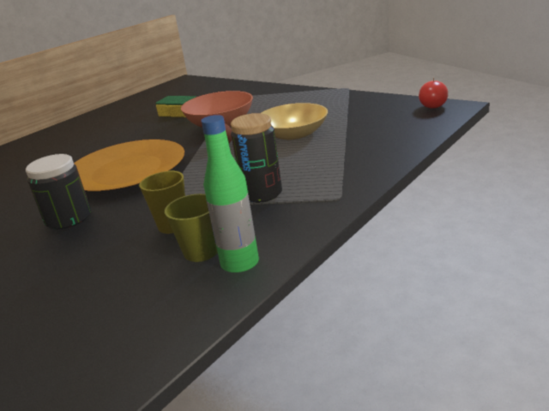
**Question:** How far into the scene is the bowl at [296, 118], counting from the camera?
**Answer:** 51.2 inches.

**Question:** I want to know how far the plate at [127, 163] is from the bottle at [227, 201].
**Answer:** 22.3 inches.

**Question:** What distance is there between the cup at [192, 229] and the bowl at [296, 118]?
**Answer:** 23.5 inches.

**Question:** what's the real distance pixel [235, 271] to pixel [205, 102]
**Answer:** 29.9 inches.

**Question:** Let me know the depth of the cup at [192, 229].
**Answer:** 31.0 inches.

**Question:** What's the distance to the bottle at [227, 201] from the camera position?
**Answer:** 28.8 inches.

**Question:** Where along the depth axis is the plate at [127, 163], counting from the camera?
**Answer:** 48.0 inches.

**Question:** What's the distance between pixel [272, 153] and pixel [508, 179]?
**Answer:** 77.2 inches.

